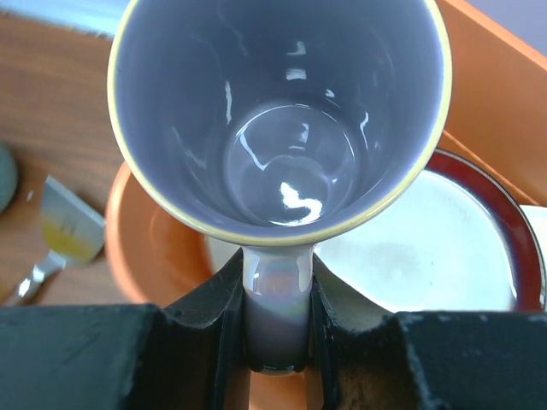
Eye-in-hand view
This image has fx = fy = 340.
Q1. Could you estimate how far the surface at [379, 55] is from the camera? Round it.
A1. 11 centimeters.

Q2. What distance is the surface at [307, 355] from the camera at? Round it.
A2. 11 centimeters.

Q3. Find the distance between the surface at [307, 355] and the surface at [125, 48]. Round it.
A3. 10 centimeters.

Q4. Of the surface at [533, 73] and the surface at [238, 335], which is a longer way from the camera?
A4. The surface at [533, 73].

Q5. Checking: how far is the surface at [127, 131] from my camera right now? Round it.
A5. 9 centimeters.

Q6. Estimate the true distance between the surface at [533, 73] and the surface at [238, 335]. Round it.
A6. 24 centimeters.

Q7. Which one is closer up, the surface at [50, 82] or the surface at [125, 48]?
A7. The surface at [125, 48].

